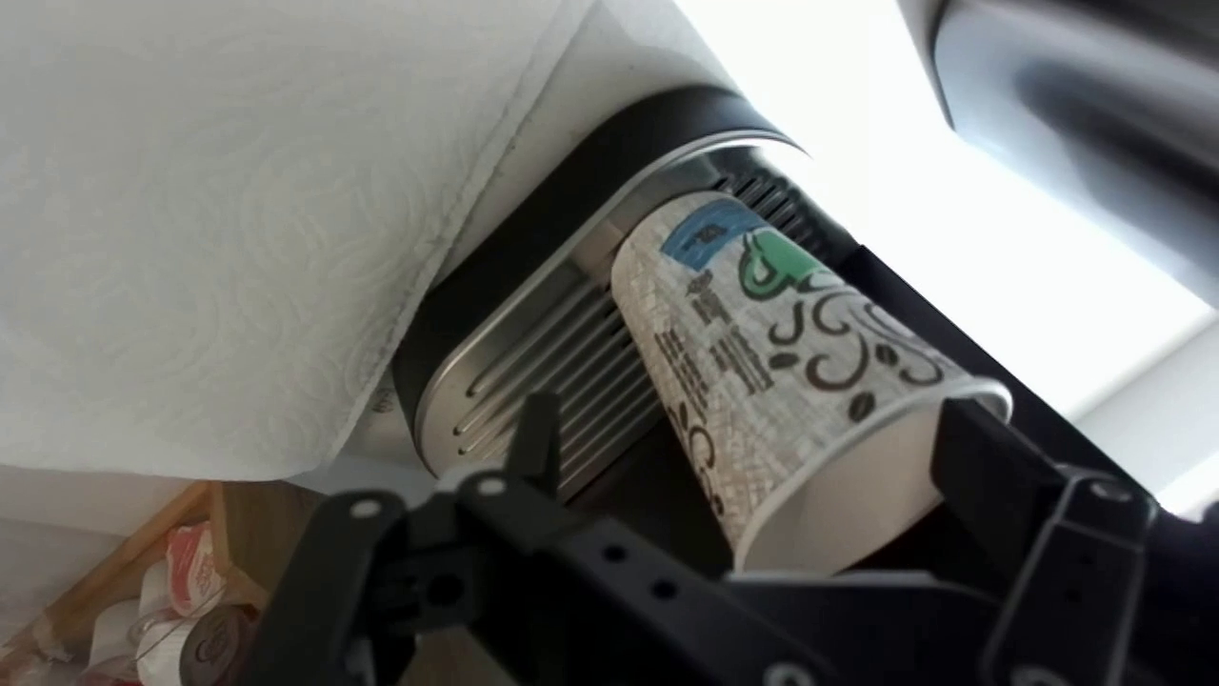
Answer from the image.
* **width (the white paper cup at (806, 389)) (millimeters):** 71
* **the white paper cup at (806, 389) size along longest axis (millimeters):** 120
* **the white paper towel at (251, 144) distance from lens (millimeters):** 204
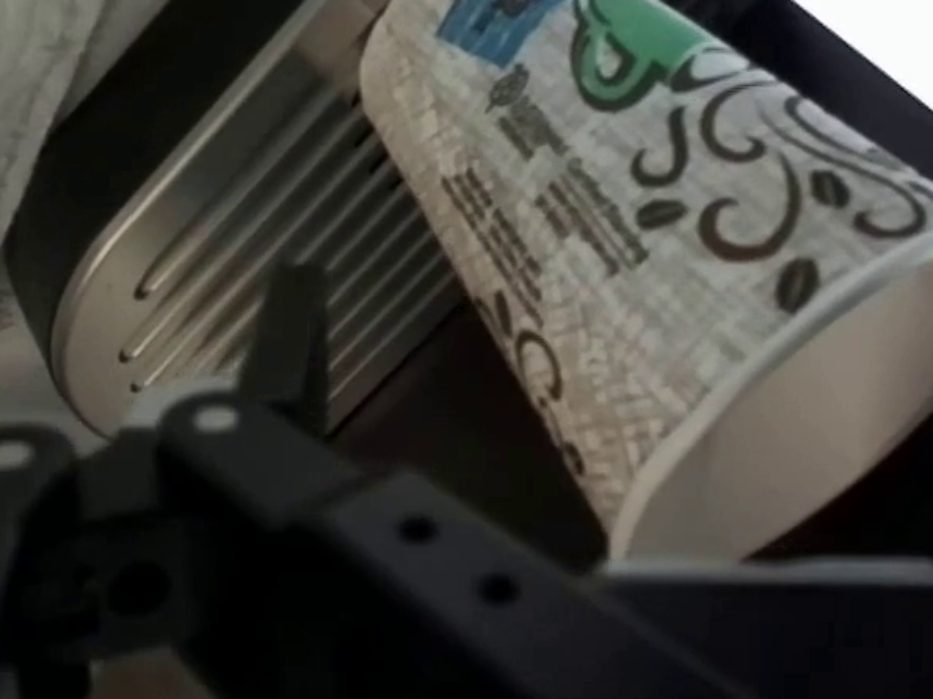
* **the white paper cup distance from lens (millimeters):** 174
